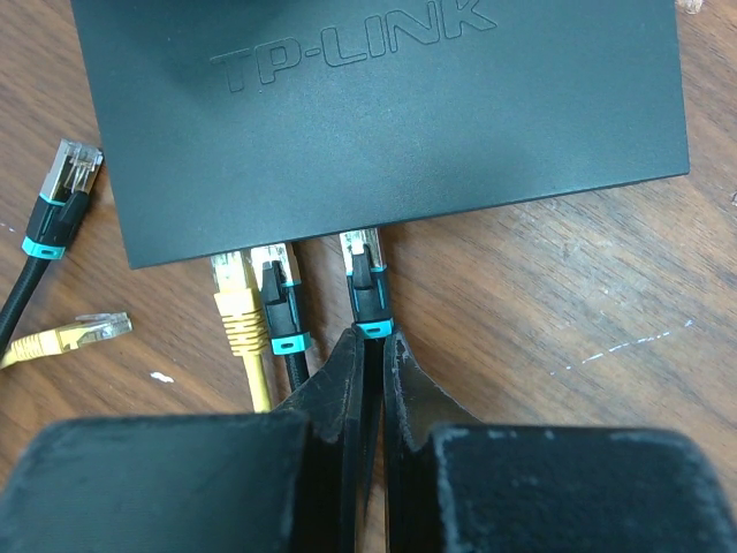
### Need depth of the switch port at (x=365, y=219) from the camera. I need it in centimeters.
The camera is 12.4 centimetres from the switch port at (x=365, y=219).

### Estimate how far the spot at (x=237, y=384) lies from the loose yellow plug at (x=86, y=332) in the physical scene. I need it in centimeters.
The distance is about 5.2 centimetres.

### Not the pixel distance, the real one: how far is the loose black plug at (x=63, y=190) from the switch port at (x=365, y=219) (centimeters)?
The distance is about 11.0 centimetres.

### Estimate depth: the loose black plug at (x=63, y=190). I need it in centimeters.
15.5 centimetres or so.

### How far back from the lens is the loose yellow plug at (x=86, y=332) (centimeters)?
Roughly 14.5 centimetres.

